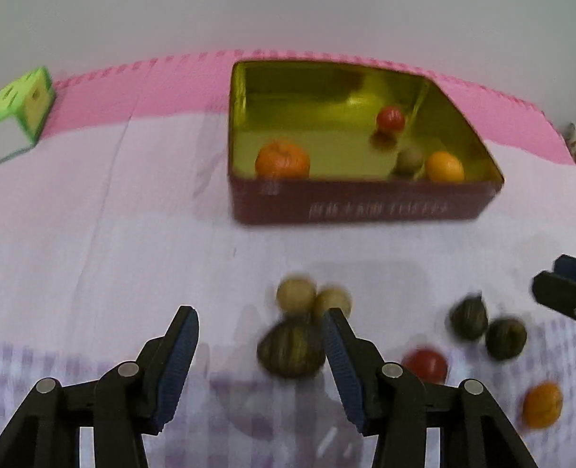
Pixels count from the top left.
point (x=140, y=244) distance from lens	197 mm.
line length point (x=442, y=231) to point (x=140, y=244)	246 mm.
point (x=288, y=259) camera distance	203 mm.
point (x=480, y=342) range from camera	180 mm.
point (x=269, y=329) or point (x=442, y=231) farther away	Point (x=442, y=231).
